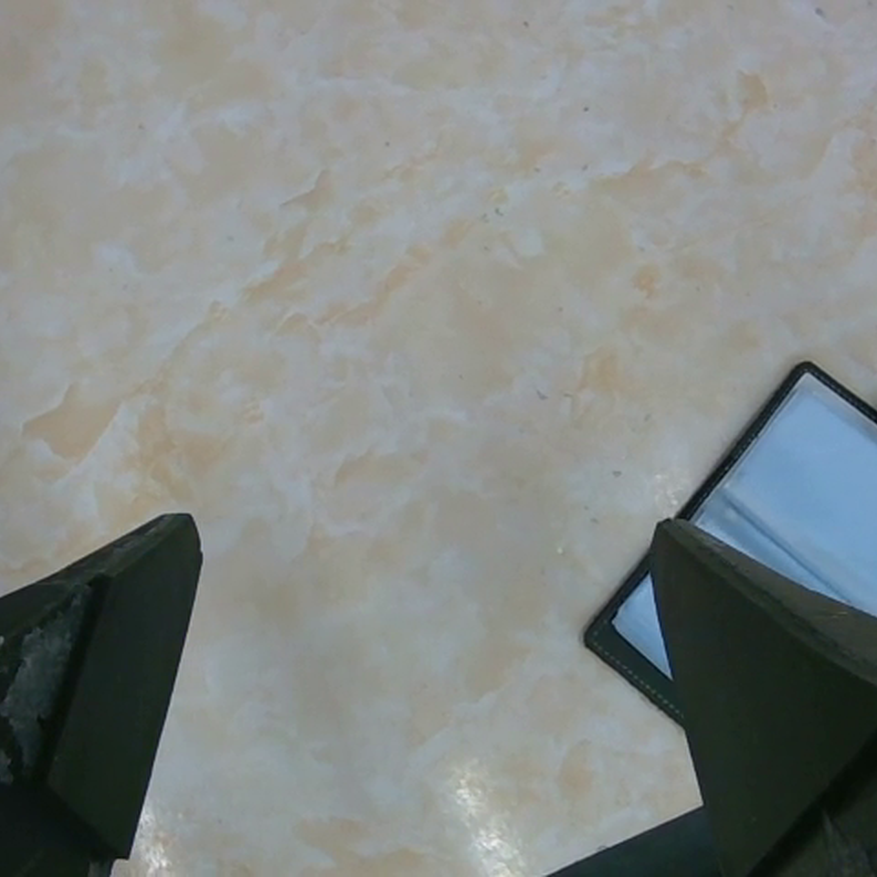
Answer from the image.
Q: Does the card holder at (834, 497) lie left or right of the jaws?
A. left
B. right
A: B
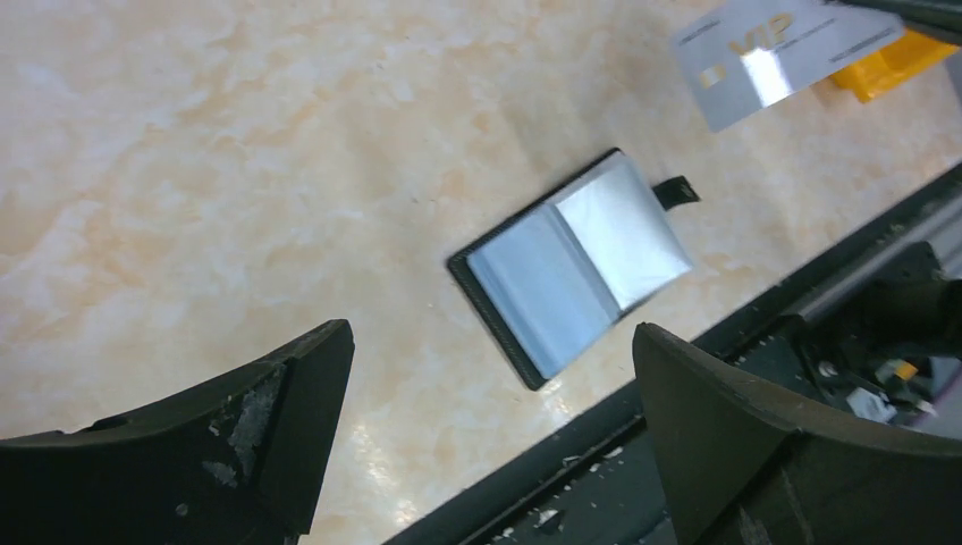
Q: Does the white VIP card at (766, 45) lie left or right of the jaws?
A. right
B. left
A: A
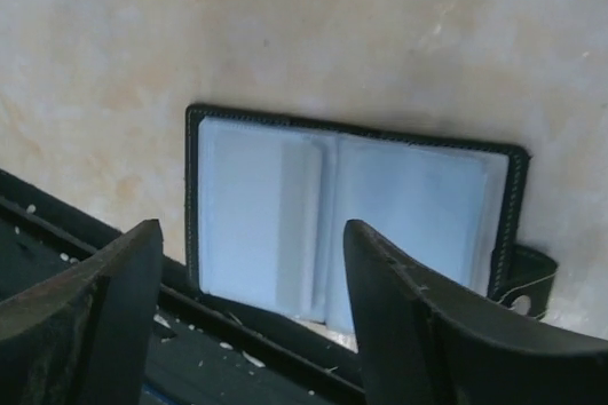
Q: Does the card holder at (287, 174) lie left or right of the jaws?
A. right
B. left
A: A
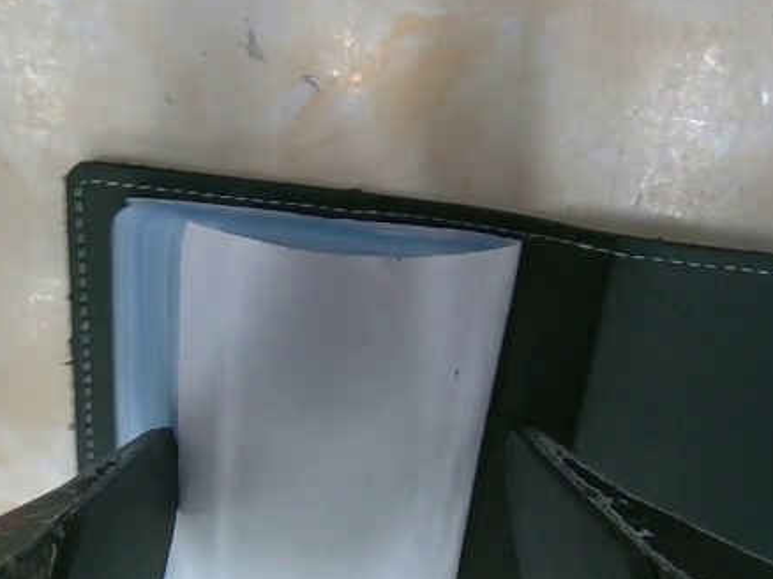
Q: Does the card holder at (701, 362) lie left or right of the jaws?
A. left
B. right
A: B
